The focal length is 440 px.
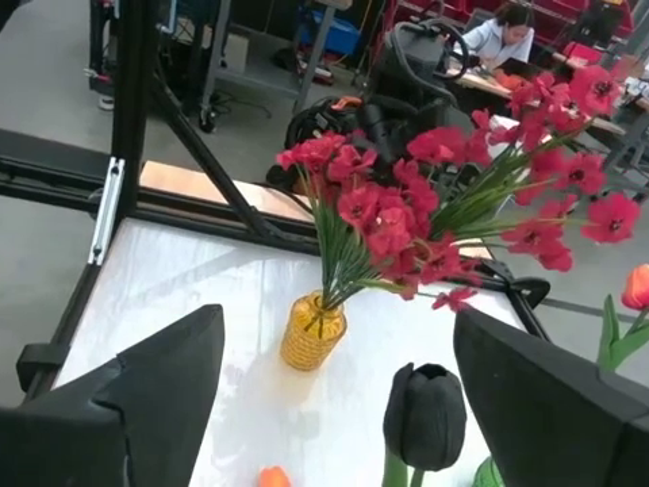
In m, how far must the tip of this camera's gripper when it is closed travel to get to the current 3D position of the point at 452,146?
0.309

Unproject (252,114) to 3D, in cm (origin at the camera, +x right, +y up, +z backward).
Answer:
(-53.3, 94.6, -317.1)

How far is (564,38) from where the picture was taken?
4.181 m

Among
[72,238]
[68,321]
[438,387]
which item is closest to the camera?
[438,387]

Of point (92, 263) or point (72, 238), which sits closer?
point (92, 263)

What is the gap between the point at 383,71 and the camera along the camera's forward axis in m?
0.439

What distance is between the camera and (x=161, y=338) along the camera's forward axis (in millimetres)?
79

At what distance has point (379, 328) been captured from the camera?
678 mm

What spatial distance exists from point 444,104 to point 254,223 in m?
0.383

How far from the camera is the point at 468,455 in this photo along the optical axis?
554 millimetres

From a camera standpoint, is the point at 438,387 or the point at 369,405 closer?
the point at 438,387

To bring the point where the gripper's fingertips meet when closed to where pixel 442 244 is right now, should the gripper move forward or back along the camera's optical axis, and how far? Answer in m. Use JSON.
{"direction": "forward", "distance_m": 0.233}

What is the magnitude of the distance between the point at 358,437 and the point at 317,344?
121 mm

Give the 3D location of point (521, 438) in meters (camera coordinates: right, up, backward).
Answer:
(0.036, -0.035, -0.080)

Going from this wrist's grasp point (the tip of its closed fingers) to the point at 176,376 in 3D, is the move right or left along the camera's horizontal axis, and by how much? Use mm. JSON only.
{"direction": "left", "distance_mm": 29}

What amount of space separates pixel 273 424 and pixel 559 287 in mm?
2713

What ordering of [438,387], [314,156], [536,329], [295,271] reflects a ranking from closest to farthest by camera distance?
[438,387] → [314,156] → [295,271] → [536,329]

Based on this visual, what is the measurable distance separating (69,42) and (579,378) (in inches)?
151.94

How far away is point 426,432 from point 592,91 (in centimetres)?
26.1

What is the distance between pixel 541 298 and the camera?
2.954 ft

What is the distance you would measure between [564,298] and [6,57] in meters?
3.752

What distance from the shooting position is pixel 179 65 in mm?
2603

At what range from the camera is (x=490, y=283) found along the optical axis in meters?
0.864

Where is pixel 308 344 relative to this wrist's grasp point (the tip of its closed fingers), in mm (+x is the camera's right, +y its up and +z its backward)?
(-24, -103, -416)

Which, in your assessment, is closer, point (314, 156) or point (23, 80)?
point (314, 156)

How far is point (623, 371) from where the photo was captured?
2300 millimetres

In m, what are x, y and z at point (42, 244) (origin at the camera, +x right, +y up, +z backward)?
(-1.106, -0.003, -1.639)
